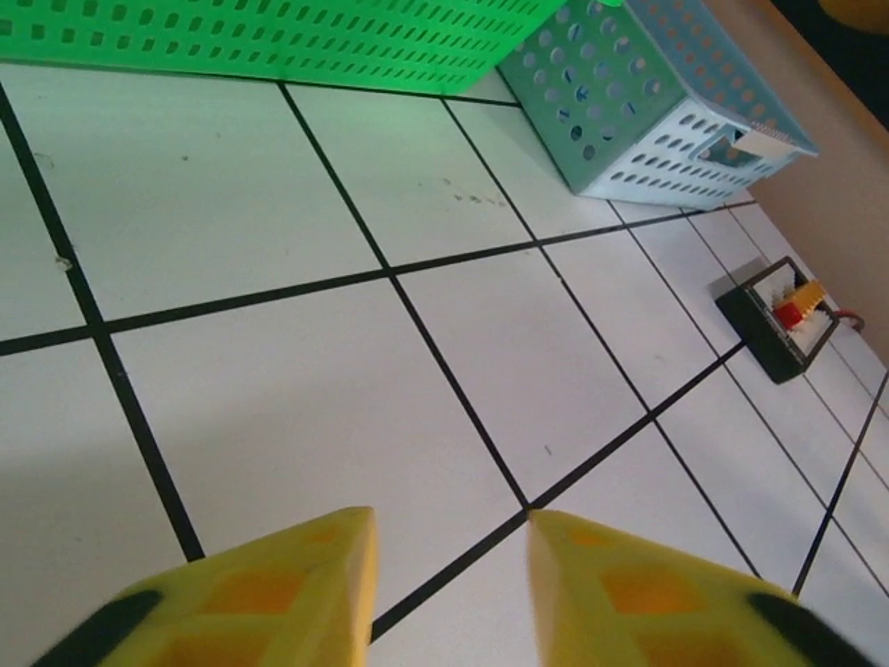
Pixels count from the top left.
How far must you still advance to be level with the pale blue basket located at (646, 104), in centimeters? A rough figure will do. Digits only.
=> 24
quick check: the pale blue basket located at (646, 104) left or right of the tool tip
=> right
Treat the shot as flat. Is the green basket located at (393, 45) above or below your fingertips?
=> above
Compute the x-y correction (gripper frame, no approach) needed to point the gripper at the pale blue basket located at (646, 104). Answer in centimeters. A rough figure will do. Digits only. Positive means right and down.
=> [10, -5]
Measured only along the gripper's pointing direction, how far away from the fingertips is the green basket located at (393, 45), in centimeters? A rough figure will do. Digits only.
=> 19
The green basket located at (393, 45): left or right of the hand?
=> left
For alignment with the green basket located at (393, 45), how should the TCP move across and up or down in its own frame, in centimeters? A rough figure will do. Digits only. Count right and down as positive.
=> [-2, -8]
